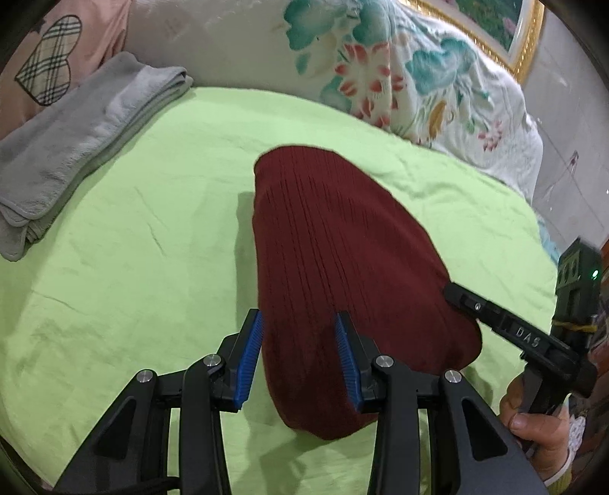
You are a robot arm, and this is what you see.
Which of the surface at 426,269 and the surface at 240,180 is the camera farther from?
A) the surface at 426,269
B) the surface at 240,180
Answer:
B)
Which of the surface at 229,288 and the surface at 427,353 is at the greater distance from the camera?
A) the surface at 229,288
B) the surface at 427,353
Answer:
A)
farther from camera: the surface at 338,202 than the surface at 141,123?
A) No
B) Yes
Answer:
A)
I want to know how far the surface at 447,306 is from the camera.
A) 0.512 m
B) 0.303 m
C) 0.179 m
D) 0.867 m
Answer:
C)
